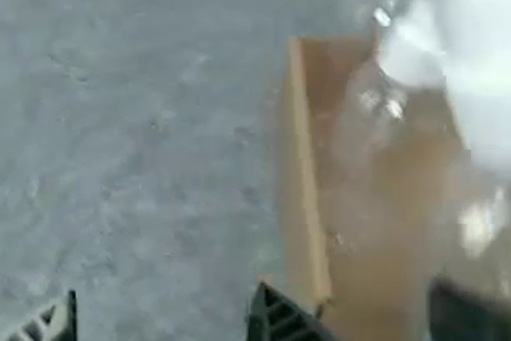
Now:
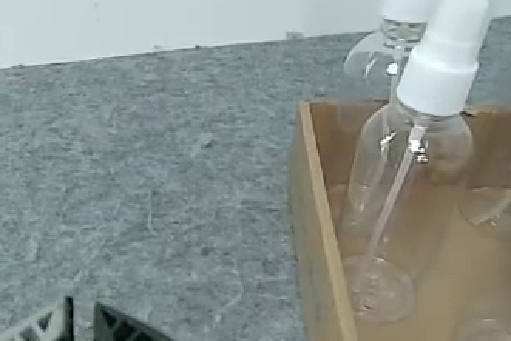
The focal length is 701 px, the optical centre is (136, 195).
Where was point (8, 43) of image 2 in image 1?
out of view
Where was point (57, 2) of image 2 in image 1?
out of view
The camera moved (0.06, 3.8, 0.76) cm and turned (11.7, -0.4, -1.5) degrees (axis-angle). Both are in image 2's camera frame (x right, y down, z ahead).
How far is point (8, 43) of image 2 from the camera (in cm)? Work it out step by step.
Same point in image 1: out of view, so can't triangulate
Depth by eye ≈ 47.4 cm
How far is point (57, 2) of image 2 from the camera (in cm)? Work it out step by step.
Same point in image 1: out of view, so can't triangulate
Depth by eye ≈ 46.3 cm
